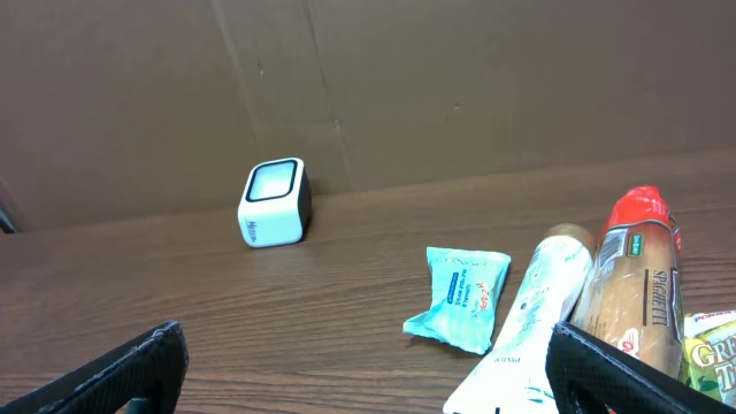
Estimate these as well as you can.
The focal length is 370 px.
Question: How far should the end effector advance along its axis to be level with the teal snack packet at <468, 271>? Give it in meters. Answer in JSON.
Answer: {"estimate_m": 0.222}

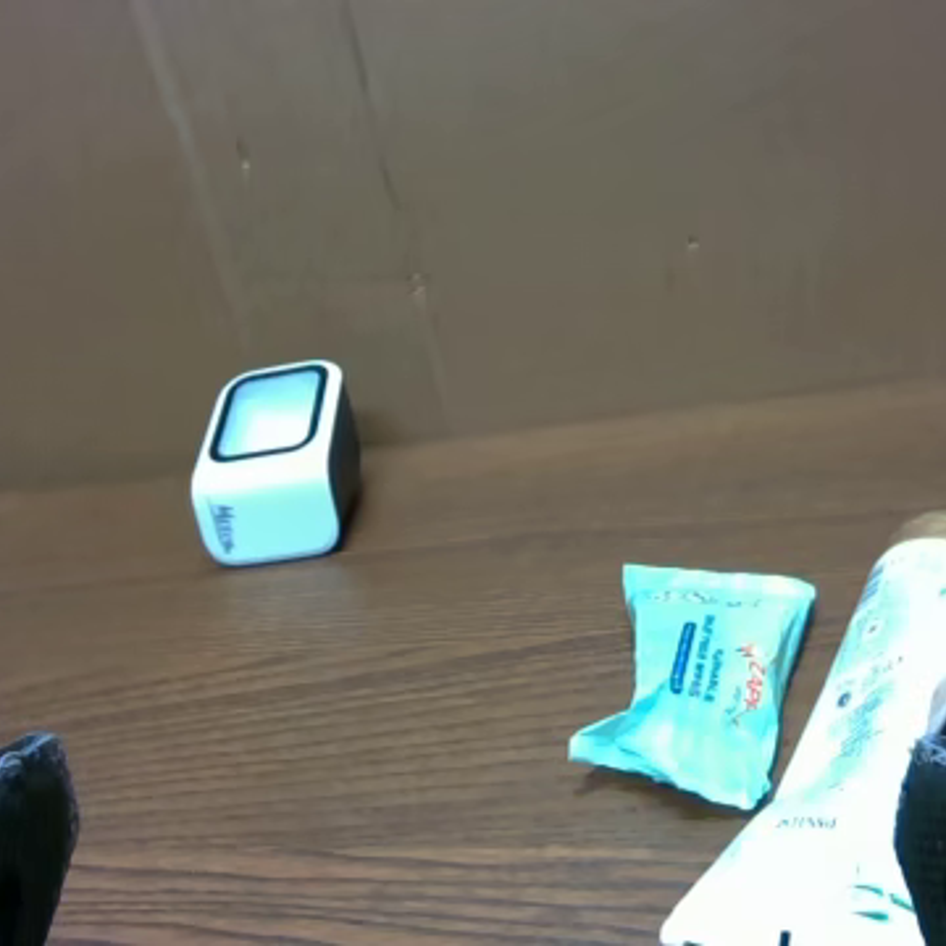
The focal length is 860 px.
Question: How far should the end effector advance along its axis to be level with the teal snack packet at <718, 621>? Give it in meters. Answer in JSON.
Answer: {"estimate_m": 0.222}

